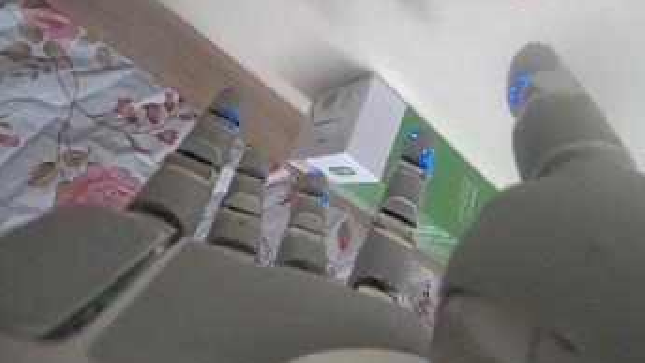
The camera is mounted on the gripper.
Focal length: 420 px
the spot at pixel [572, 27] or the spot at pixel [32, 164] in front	spot at pixel [572, 27]
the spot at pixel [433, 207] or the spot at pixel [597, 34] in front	spot at pixel [597, 34]
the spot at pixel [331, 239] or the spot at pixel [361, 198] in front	spot at pixel [361, 198]
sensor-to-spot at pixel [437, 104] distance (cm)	28
